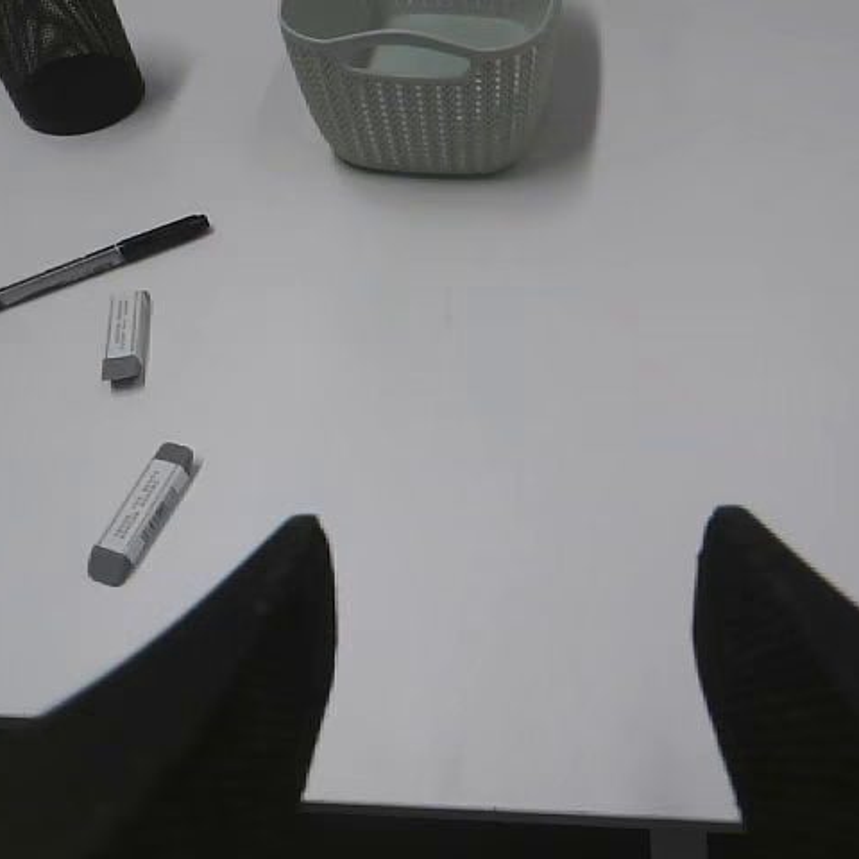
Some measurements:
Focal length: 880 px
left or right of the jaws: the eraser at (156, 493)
left
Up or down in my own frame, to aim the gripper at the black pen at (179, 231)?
down
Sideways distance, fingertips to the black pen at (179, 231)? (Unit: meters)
0.182 left
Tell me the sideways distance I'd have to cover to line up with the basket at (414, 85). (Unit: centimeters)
4.8 left
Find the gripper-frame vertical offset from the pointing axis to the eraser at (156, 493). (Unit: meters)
0.124 down
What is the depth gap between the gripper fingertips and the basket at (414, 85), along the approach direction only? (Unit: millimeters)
394
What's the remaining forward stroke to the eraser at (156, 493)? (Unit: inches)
9.3
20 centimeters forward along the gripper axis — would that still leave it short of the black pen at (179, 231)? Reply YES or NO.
YES
